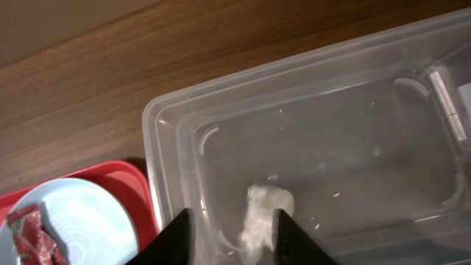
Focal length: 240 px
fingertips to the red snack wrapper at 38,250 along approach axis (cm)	12.5
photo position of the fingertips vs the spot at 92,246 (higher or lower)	higher
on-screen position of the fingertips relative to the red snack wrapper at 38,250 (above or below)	above
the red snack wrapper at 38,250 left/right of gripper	left
